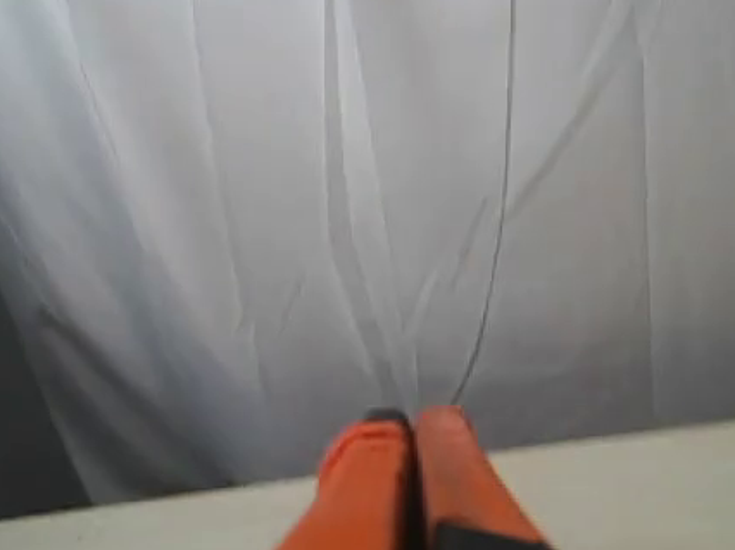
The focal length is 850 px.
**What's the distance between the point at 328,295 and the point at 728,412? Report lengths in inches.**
17.6 inches

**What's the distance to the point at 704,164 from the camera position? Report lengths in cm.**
80.5 centimeters

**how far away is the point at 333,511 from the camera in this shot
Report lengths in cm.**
8.8 centimeters

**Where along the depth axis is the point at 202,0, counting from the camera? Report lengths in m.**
0.739 meters

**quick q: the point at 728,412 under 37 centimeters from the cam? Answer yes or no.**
no

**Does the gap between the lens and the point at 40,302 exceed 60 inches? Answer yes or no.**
no

